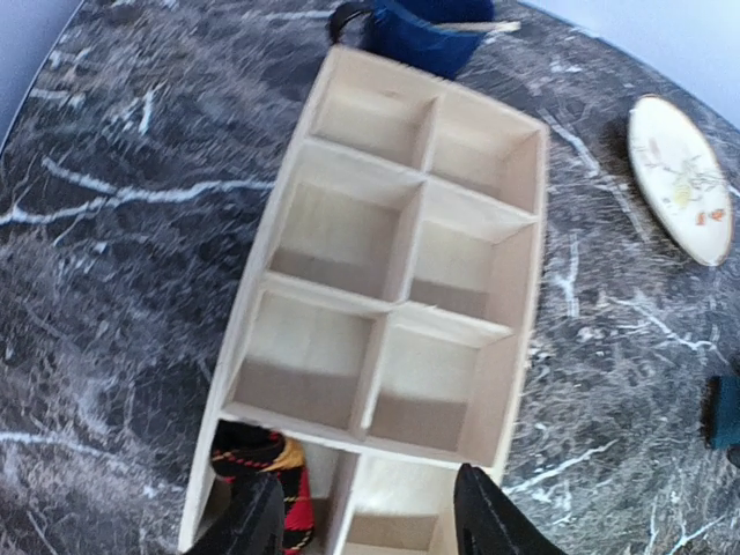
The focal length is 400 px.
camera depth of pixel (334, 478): 22 cm.
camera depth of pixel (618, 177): 32 cm.
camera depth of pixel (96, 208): 23 cm.
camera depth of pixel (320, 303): 24 cm.
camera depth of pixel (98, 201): 23 cm.
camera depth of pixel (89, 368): 21 cm.
